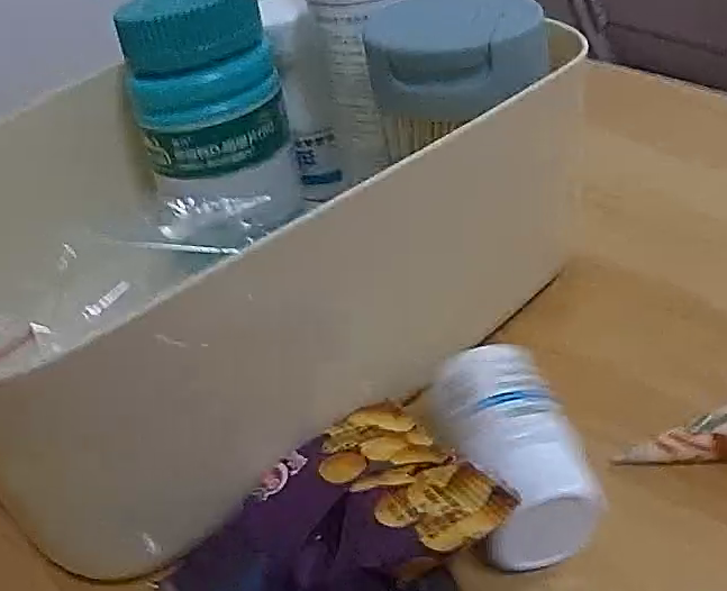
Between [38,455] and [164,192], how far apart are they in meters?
0.127

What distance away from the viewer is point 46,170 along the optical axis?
0.260 meters

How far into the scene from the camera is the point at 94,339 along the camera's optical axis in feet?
0.455

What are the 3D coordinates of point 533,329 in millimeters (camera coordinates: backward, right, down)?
(-235, 48, 9)

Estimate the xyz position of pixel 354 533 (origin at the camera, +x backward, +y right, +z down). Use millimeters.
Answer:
(-151, -2, 44)

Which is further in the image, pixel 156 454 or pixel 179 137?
pixel 179 137

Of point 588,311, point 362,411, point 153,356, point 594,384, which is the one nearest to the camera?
point 153,356

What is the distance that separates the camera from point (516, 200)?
0.686 feet

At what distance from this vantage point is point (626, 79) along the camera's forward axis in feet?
1.209

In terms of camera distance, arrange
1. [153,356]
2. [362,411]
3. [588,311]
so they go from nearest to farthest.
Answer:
[153,356] → [362,411] → [588,311]

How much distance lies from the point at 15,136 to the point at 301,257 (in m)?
0.140

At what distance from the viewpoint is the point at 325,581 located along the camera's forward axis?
14.6 cm

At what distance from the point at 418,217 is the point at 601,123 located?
18.4 cm

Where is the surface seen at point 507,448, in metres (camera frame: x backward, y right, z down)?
(-0.167, 0.029, 0.031)

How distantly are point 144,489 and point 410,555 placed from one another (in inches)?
2.21

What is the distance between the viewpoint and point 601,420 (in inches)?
7.99

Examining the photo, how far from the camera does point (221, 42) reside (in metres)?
0.233

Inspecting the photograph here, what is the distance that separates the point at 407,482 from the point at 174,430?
46mm

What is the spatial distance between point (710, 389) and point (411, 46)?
0.116 metres

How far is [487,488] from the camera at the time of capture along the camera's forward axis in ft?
0.521

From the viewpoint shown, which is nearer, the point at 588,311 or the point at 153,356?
the point at 153,356

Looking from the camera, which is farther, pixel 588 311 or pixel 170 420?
pixel 588 311

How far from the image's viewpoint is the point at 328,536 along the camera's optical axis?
6.00 inches
